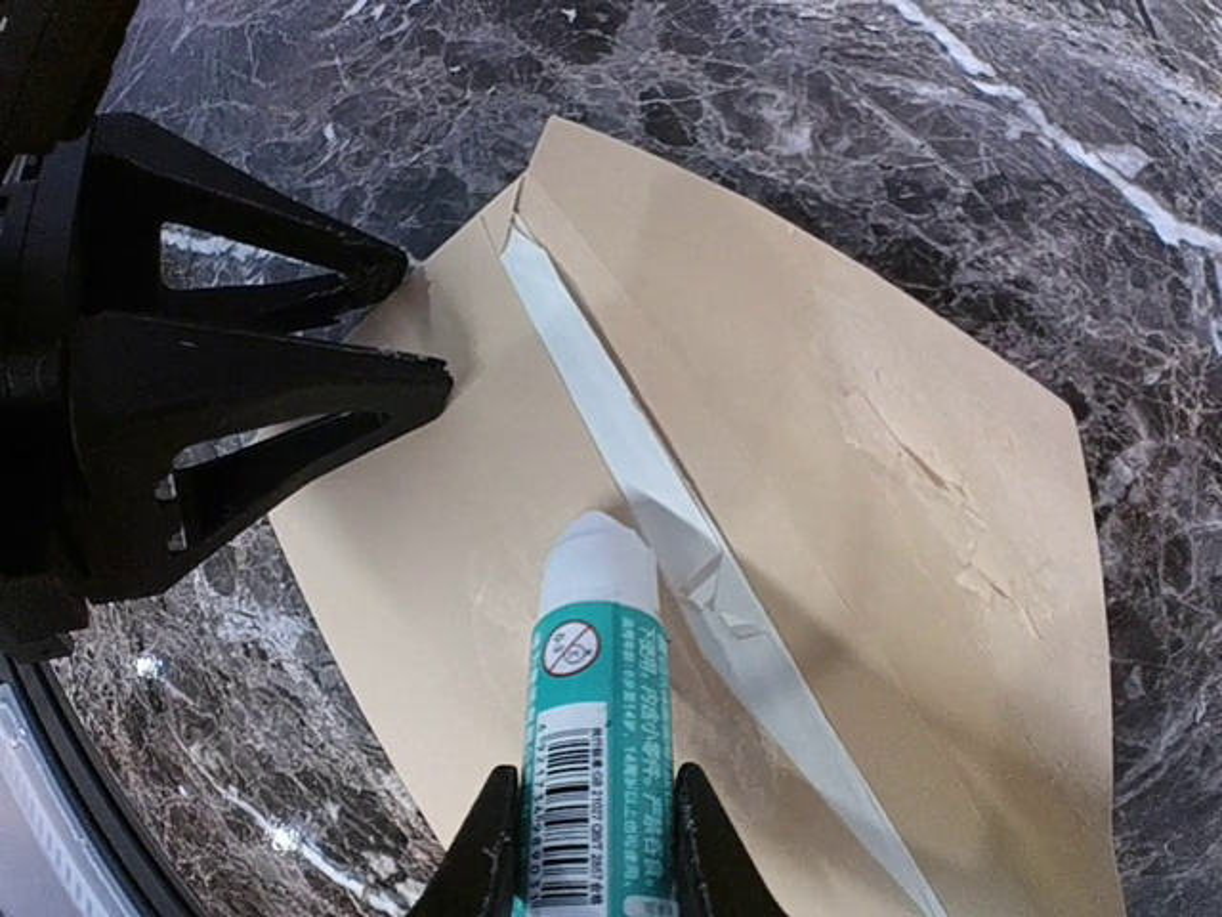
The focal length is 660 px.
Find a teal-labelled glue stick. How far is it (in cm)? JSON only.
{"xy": [600, 772], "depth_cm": 8.0}
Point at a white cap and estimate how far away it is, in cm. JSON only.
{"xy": [600, 562], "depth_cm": 11.0}
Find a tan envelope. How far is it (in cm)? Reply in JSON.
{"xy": [888, 478], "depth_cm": 11.3}
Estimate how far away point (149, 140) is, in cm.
9.8
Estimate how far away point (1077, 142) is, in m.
0.102
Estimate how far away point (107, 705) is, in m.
0.197
